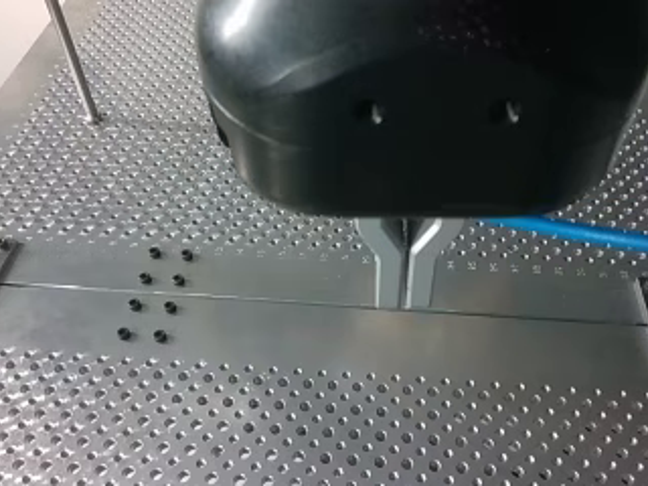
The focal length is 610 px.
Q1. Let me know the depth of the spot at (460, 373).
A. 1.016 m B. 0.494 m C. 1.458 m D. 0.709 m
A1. B

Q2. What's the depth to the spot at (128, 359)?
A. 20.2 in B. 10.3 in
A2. A

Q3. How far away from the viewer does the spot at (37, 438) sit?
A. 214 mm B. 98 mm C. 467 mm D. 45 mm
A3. C

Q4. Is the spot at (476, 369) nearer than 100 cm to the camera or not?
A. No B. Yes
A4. B

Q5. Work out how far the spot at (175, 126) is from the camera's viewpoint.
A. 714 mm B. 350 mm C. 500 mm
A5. A

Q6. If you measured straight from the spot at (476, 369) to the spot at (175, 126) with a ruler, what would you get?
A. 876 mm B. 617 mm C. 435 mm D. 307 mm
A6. C

